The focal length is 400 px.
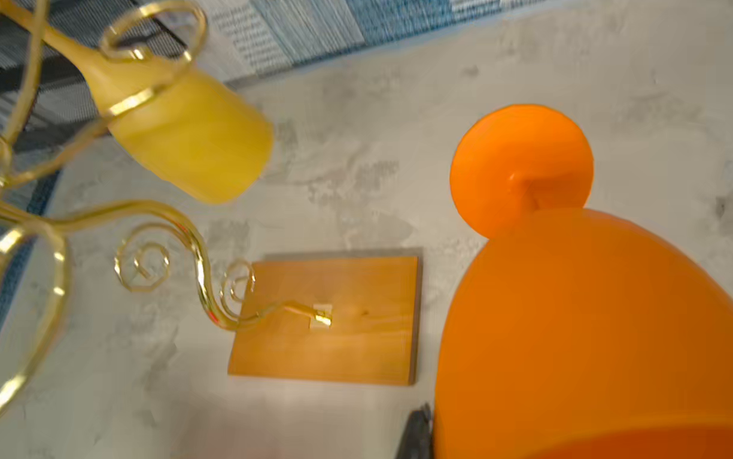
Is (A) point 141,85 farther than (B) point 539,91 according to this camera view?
No

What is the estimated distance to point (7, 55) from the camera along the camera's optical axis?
688mm

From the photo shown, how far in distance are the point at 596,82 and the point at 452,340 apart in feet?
1.502

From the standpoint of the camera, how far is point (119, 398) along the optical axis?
1.844ft

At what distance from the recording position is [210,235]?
598 mm

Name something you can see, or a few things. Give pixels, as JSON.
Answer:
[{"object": "yellow wine glass", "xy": [188, 133]}, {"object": "orange wine glass", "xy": [639, 352]}]

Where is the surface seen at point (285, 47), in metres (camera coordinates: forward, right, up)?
(0.652, -0.124, 0.269)

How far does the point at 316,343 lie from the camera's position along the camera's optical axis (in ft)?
1.459

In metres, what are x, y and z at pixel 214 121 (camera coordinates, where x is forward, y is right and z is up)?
(0.301, -0.104, 0.072)

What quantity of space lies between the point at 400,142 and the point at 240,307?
26.6cm

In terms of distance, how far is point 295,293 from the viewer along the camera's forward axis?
479 mm

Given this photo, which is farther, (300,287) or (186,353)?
(186,353)

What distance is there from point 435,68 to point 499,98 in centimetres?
10.7

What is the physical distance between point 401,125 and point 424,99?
1.76 inches

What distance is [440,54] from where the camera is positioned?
1.764 ft

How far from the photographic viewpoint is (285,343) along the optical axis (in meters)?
0.462

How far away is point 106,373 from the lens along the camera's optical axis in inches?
23.12

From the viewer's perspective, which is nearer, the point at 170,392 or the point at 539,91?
the point at 539,91
